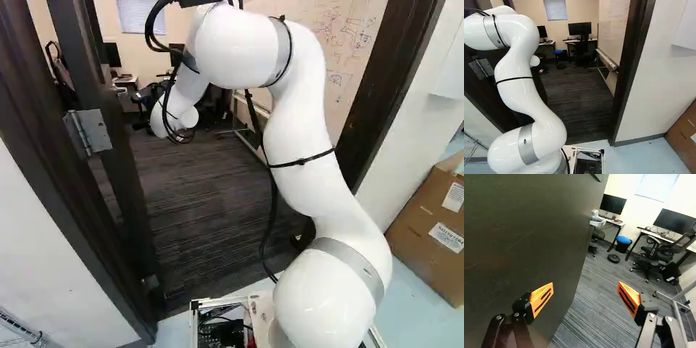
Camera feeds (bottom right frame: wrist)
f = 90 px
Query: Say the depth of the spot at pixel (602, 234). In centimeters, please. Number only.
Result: 190.9
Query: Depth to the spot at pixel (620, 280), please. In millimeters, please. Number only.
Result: 1599
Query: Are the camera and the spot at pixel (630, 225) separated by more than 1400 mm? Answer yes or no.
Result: yes
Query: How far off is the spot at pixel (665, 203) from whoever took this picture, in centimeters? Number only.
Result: 190.4
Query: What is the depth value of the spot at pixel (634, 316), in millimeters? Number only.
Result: 120
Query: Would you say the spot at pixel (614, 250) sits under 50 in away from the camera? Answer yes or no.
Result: no
